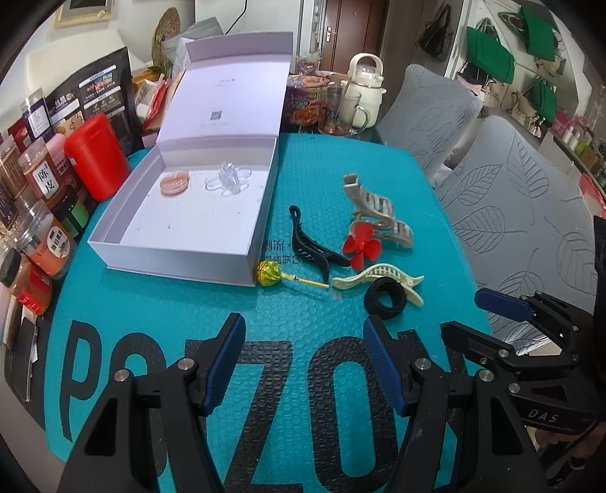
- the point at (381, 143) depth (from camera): 0.481 m
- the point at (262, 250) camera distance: 0.275 m
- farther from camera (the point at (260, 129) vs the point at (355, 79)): the point at (355, 79)
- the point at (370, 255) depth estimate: 0.255 m
